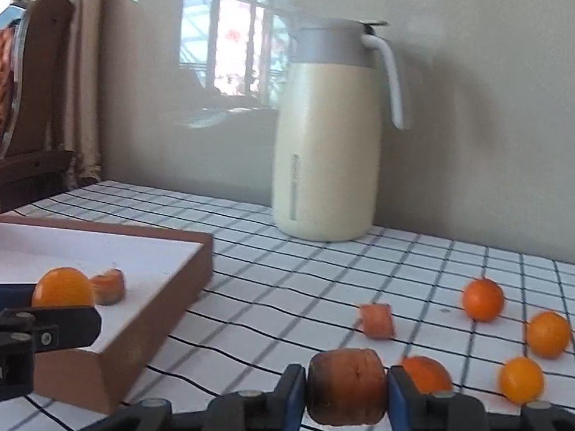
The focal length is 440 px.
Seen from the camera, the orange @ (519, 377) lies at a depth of 274 millimetres.
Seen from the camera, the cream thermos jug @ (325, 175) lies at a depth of 515 millimetres.
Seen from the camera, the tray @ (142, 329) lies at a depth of 274 millimetres.
